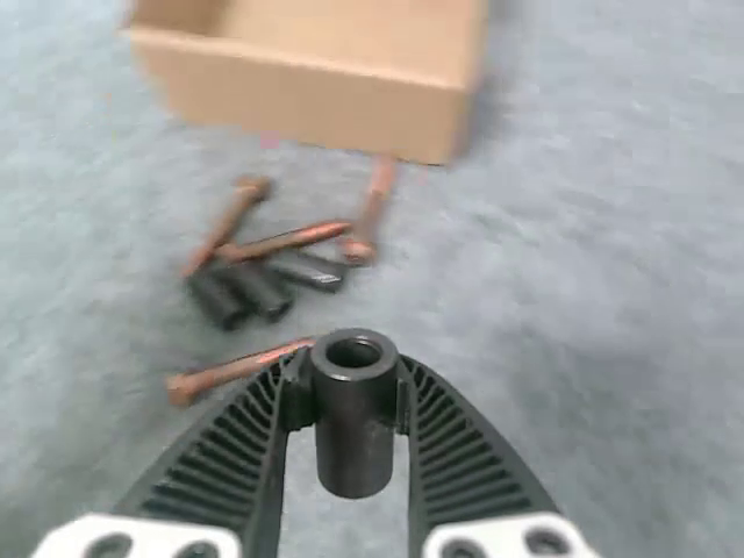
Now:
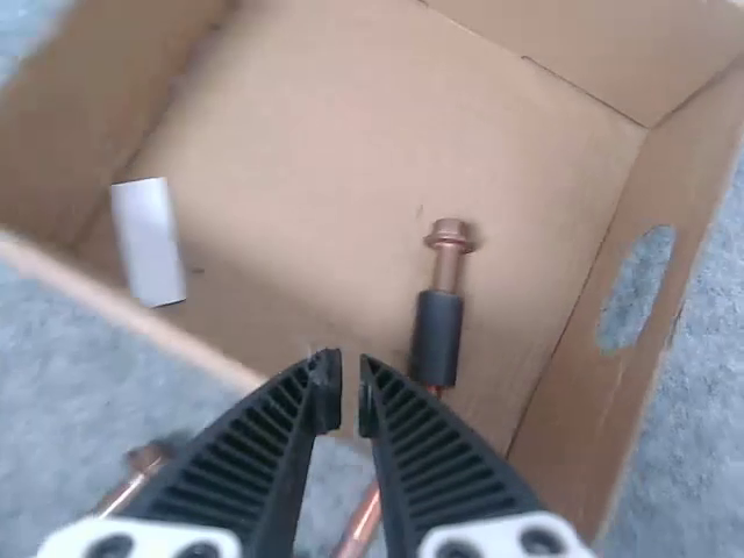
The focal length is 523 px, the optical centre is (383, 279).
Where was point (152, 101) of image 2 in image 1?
[208, 25]
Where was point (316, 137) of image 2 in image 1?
[302, 24]
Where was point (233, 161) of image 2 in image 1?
[258, 47]
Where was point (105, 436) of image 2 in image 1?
[225, 189]
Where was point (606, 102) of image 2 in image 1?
out of view
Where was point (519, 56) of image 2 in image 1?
out of view
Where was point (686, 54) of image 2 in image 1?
out of view
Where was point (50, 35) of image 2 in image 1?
out of view
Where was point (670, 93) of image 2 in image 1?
out of view
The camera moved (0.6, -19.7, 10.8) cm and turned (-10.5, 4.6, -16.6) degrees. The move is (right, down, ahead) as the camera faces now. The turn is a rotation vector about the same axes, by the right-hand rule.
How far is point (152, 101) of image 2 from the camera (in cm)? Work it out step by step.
Same point in image 1: (208, 25)
Lens distortion: small
Without the rotation = (208, 25) rotated by (10.5, -4.6, 16.6) degrees = (243, -170)
Parallax in y = -170 − 101 = -271 px
Pixels from centre = -170 − 279 = -449 px
Depth = (focal length × move down − pixels from centre × move ahead) ÷ parallax = (523 × (-19.7) − (-449) × 10.8) ÷ (-271) = (-10303.1 − (-4849.2)) ÷ (-271) = -5453.9 ÷ (-271) = 20.1 cm
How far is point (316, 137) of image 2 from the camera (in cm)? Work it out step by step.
Same point in image 1: (302, 24)
Lens distortion: small
Without the rotation = (302, 24) rotated by (10.5, -4.6, 16.6) degrees = (348, -132)
Parallax in y = -132 − 137 = -269 px
Pixels from centre = -132 − 279 = -411 px
Depth = (focal length × move down − pixels from centre × move ahead) ÷ parallax = (523 × (-19.7) − (-411) × 10.8) ÷ (-269) = (-10303.1 − (-4438.8)) ÷ (-269) = -5864.3 ÷ (-269) = 21.8 cm
